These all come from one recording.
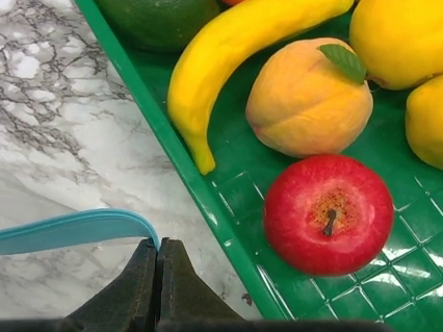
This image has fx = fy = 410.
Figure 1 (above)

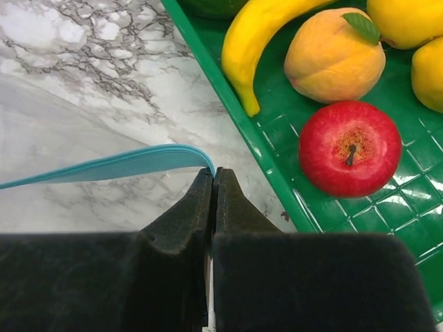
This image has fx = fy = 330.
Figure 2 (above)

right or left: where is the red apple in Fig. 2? right
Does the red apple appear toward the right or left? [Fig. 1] right
